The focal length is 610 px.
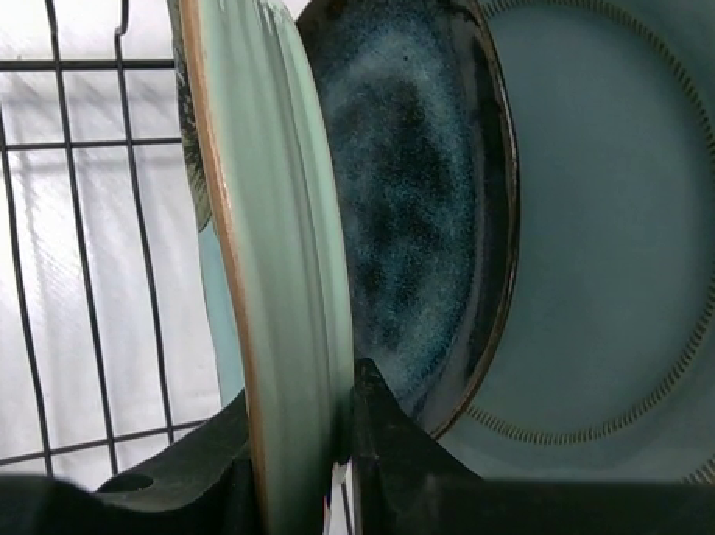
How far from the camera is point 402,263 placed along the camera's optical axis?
0.235m

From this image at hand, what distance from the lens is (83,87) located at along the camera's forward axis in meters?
0.292

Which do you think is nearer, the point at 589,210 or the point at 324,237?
the point at 324,237

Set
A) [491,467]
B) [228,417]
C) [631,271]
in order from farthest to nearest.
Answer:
[491,467] > [631,271] > [228,417]

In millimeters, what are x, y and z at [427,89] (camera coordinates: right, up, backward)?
(24, 62, -216)

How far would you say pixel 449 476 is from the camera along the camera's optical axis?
7.5 cm

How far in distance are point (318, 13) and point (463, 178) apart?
0.098m

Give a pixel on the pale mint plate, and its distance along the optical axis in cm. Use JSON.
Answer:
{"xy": [278, 235], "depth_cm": 9.5}

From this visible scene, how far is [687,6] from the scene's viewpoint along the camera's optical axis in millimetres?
166

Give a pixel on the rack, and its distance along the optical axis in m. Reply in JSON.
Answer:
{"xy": [7, 235], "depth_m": 0.273}

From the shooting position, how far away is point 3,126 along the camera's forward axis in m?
0.276

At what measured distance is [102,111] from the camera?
0.294m

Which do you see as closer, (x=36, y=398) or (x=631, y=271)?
(x=631, y=271)

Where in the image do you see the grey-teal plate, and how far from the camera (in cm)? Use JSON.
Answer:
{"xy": [628, 204], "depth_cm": 19.4}

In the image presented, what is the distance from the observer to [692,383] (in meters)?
0.177

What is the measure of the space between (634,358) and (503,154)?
0.258ft

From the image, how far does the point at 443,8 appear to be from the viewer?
0.653 feet

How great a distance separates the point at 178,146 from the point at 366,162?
11.1cm

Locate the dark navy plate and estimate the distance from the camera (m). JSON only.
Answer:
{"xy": [433, 188], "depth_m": 0.219}

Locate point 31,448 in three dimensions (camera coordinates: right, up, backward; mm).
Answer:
(-148, -82, -269)
